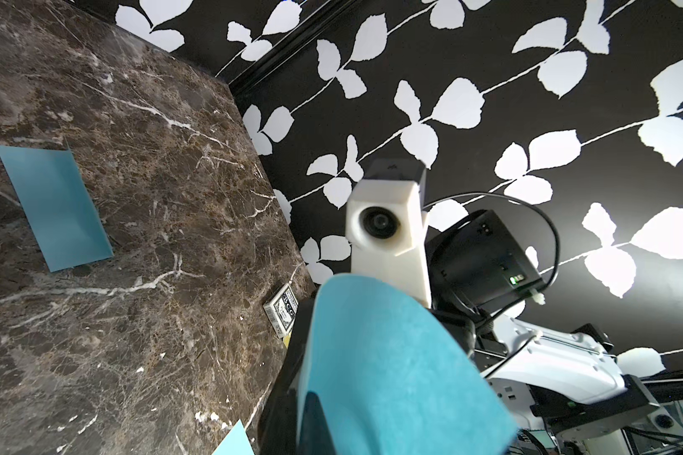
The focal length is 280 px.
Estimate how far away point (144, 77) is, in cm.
46.6
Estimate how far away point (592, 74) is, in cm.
55.3
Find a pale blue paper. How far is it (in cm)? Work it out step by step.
Location: (44, 172)
Edges: (33, 148), (82, 263)
Size in pixels = √((82 - 33)² + (263 - 148)²) = 125 px
True size ≈ 11.8 cm
Depth = focal length · true size / size in pixels = 280 · 11.8 / 125 = 26.4 cm
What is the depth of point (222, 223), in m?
0.51
